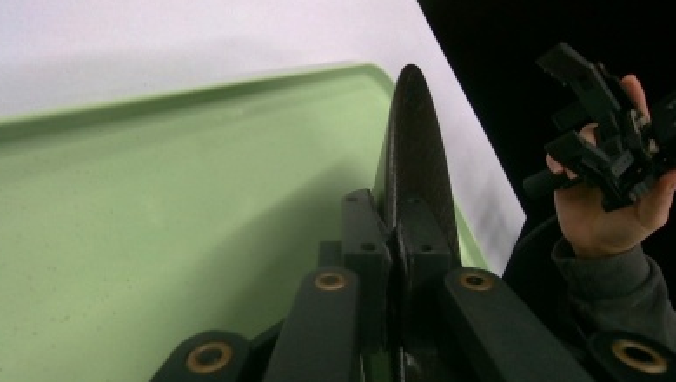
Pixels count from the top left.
Input: How far is the surface at (602, 322) from where the picture was taken? I need it in centimetres. Number only.
Output: 40.2
Input: If I'm looking through this camera, how far away is the surface at (583, 120)? I need it in centimetres. Number only.
Output: 34.0
Input: What is the distance between the camera and the surface at (407, 42)? I need it in centimetres. Number only.
Output: 43.9
Input: Depth to the surface at (46, 363), please. I need it in centimetres. Number only.
Output: 11.7
Input: Measure how far the surface at (583, 120) and the surface at (407, 42) are from each other. I need it in centimetres. Number only.
Output: 20.5
